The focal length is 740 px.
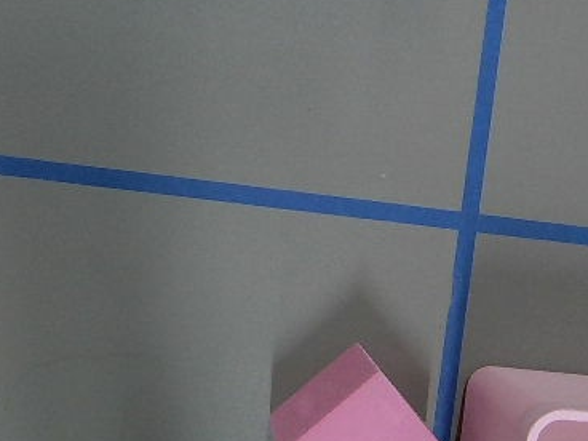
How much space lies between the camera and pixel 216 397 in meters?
0.395

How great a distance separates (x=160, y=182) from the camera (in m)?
0.383

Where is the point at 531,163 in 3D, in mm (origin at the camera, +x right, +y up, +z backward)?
(129, 31, -398)

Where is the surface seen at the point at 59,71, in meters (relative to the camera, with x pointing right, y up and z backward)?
(-0.120, 0.077, -0.374)

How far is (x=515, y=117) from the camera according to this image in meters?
0.395

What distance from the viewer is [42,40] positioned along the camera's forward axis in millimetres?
372

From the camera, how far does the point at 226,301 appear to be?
15.41 inches

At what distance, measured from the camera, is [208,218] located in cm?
38.7

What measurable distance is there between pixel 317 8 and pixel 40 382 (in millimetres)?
242

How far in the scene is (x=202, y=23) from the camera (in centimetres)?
37.8

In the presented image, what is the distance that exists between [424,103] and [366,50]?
0.042 metres

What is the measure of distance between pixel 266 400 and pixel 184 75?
0.176 metres

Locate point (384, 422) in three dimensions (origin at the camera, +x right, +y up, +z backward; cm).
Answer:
(4.1, -9.1, -34.1)

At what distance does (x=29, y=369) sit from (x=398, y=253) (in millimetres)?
201

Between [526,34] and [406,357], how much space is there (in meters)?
0.185

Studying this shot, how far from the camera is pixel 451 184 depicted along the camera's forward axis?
0.395 meters

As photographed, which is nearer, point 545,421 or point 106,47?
point 545,421

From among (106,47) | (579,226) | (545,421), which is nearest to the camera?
(545,421)

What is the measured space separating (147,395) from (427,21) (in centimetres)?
24.6

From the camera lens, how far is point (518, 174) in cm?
39.8

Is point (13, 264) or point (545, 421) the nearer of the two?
point (545, 421)

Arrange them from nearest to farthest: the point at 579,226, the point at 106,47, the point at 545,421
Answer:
the point at 545,421, the point at 106,47, the point at 579,226

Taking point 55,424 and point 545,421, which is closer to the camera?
point 545,421
